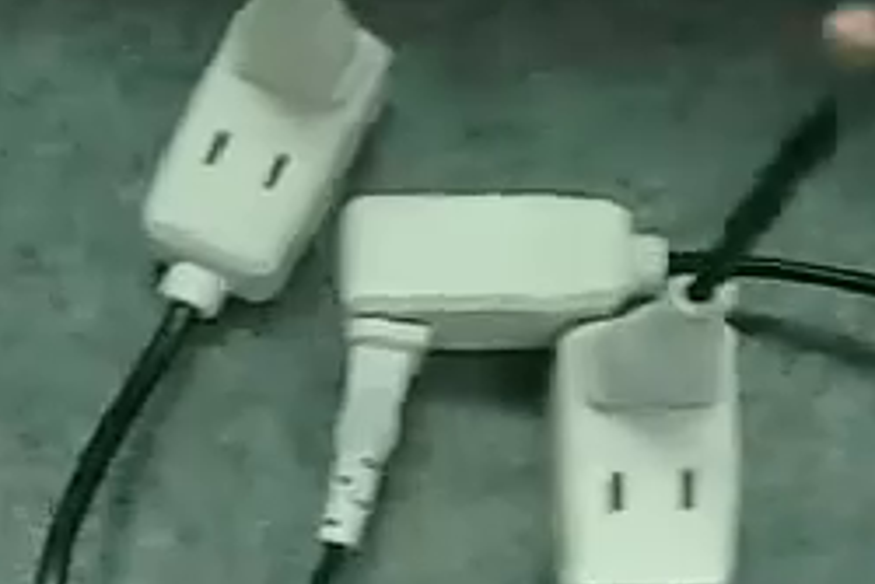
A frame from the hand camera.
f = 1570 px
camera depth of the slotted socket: 0.282 meters
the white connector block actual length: 0.057 meters
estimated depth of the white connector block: 0.264 meters
